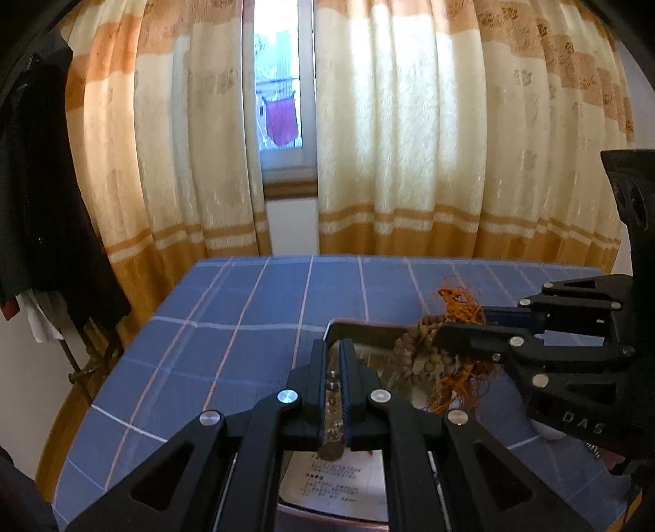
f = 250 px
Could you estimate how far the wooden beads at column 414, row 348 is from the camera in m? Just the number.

0.154

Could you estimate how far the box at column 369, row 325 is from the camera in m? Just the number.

0.268

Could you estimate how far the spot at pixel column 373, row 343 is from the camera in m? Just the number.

0.281

